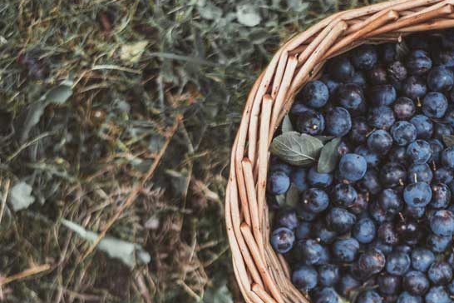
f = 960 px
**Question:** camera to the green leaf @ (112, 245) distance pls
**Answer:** 791 millimetres.

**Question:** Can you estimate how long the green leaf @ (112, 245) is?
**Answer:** 80 millimetres.

